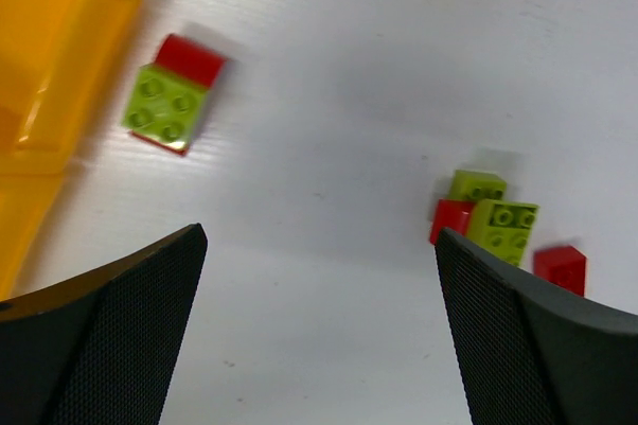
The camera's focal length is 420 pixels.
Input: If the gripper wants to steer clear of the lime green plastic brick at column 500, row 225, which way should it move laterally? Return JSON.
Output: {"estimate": "left"}
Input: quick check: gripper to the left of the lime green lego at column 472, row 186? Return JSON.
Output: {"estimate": true}
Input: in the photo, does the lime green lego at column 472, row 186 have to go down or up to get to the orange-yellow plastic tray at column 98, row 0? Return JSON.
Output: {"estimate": "up"}
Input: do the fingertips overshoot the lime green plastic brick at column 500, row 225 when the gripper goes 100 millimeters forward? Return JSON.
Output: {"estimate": true}
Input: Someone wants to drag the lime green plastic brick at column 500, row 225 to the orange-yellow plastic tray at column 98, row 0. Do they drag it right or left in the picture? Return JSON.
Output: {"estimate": "left"}
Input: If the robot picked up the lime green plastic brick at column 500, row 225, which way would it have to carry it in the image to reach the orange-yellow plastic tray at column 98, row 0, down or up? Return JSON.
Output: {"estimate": "up"}
